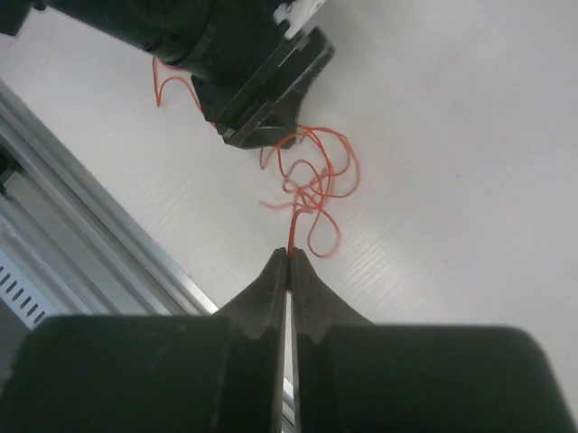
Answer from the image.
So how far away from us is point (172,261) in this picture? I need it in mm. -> 358 mm
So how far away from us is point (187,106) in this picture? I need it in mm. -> 355 mm
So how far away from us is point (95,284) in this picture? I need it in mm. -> 366 mm
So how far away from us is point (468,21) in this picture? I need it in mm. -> 331 mm
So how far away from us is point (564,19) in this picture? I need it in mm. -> 324 mm
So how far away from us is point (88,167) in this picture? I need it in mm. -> 366 mm
